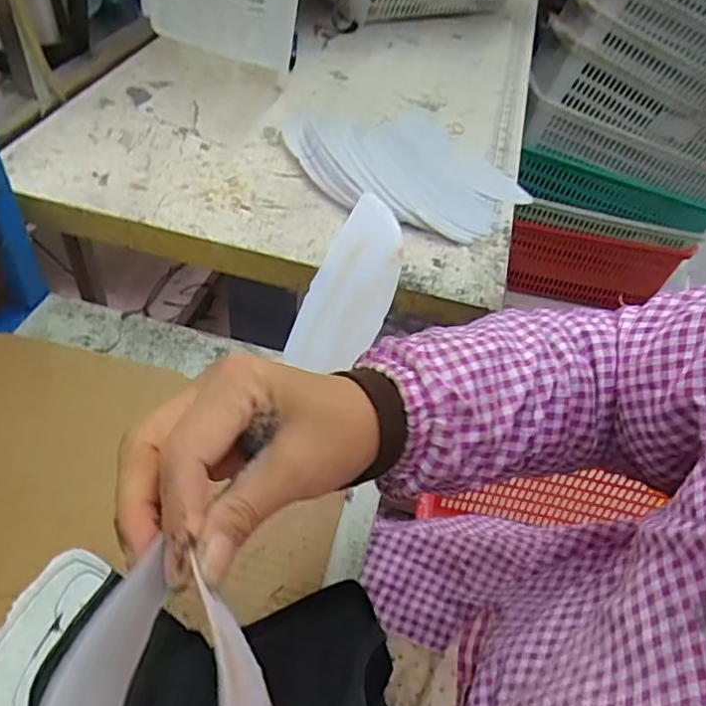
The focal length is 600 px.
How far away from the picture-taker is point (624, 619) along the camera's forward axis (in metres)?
0.274

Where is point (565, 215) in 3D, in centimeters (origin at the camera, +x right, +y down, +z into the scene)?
(51.9, -33.7, 147.5)

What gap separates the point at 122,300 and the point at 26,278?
102.9 cm

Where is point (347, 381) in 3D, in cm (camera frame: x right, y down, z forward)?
(-0.2, 1.3, 27.2)

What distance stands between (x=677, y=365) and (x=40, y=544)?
1.351ft

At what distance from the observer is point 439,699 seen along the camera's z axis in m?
0.406

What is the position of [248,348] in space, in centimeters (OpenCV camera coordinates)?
(-10.1, -0.4, 57.7)

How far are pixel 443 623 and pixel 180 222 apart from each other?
0.429 m

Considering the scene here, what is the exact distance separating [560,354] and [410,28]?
2.833 ft

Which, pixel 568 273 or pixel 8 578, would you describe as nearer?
pixel 8 578

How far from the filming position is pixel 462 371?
0.303 metres

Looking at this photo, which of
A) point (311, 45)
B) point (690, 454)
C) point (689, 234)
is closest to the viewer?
point (690, 454)

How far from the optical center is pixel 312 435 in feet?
0.803

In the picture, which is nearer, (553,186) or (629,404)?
(629,404)

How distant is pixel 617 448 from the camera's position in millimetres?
377

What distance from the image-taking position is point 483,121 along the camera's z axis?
0.800 m

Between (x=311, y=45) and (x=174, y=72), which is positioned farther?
(x=311, y=45)

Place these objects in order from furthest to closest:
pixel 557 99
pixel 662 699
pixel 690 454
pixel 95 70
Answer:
pixel 557 99, pixel 95 70, pixel 690 454, pixel 662 699

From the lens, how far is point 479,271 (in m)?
0.576

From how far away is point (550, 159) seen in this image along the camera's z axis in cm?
140.0

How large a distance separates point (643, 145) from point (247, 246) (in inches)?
42.90

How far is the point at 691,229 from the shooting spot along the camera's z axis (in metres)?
1.457

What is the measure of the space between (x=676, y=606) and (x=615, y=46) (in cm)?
122.2
